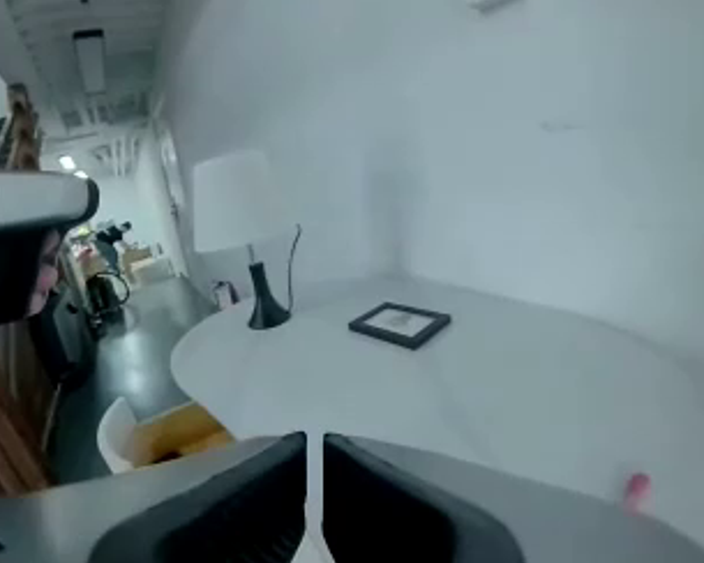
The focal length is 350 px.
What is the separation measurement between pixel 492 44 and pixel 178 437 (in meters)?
1.014

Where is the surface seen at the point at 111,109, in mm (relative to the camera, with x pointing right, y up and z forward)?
(-3001, 2188, 3502)

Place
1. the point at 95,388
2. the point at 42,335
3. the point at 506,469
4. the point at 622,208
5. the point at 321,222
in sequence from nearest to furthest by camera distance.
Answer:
the point at 506,469 → the point at 622,208 → the point at 321,222 → the point at 42,335 → the point at 95,388

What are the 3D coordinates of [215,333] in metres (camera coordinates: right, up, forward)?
(-0.304, -0.119, 0.739)

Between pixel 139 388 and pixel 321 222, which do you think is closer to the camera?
pixel 321 222

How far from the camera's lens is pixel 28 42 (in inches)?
65.17

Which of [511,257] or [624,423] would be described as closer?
[624,423]

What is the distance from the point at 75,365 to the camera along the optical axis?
194.9 centimetres

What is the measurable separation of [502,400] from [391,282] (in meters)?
0.495

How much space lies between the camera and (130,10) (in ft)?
6.166

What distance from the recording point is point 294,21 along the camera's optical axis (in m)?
0.935

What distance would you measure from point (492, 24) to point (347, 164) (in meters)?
0.536

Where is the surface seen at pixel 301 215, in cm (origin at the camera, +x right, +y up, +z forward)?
(-18.7, 24.5, 126.6)

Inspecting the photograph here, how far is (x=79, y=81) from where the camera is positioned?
268.5cm

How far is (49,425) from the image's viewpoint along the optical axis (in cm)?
140.1

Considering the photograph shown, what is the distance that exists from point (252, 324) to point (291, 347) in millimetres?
155

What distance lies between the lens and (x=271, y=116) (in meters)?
1.235

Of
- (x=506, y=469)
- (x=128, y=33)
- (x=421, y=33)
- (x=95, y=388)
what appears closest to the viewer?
(x=506, y=469)

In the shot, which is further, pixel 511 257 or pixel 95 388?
pixel 95 388

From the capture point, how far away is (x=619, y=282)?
0.491 m

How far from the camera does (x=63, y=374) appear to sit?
1.828 m

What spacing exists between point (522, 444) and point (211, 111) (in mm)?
2090

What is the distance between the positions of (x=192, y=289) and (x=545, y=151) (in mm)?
4083
